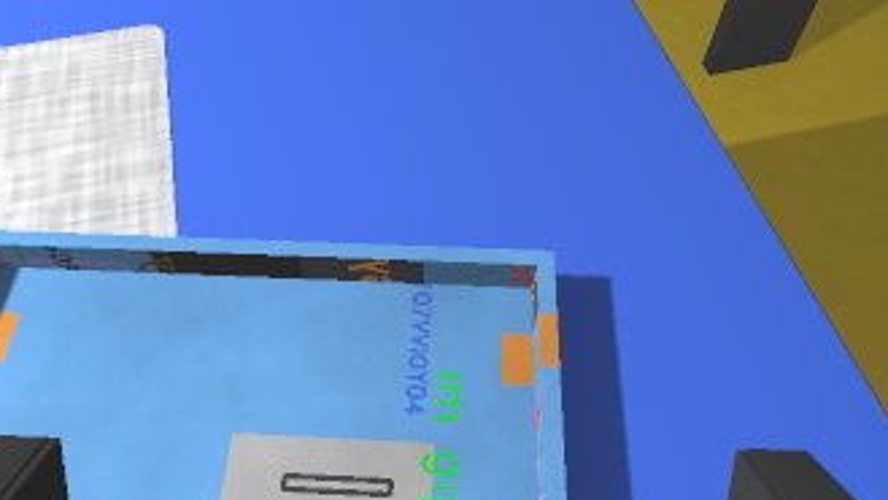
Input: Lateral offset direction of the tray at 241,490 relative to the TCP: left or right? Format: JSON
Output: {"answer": "left"}
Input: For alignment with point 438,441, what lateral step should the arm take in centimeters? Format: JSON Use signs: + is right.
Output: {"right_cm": 1.0}
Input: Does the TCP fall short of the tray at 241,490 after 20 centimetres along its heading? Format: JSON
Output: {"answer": false}
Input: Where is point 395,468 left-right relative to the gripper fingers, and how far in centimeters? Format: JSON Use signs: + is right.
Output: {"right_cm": -0.3}
